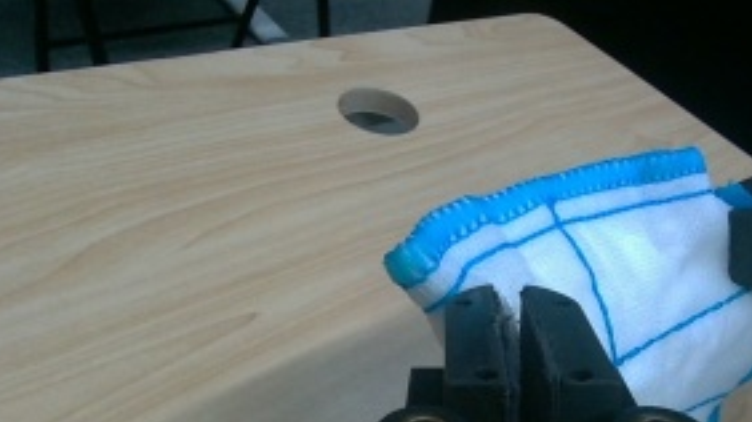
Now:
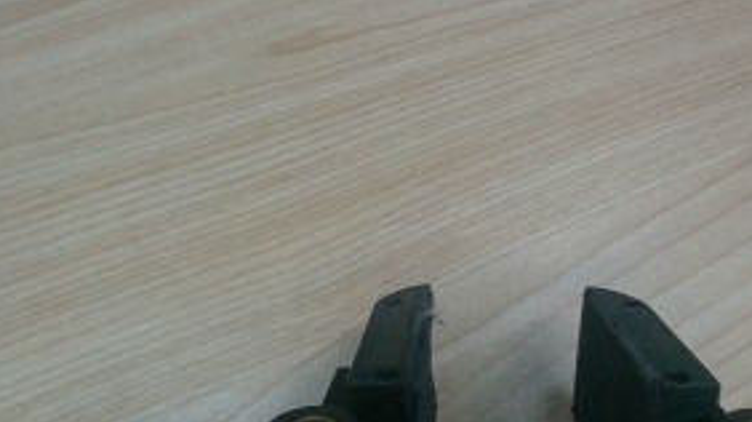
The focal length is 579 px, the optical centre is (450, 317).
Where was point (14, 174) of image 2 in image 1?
out of view
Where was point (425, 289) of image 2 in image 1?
on the gripper
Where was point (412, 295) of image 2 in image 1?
on the gripper
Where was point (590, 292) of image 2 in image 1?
on the gripper
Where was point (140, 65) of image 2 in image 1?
out of view
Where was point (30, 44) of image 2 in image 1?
out of view
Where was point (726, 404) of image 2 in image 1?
on the gripper
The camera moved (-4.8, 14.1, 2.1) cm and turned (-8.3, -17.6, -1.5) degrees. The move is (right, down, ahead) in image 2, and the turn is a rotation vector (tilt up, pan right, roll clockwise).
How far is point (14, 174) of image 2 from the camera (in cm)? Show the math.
Same point in image 1: out of view, so can't triangulate
Depth by eye ~ 13.7 cm
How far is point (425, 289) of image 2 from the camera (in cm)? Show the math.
Same point in image 1: it moves with the camera, so can't triangulate
Depth by eye ~ 10.0 cm
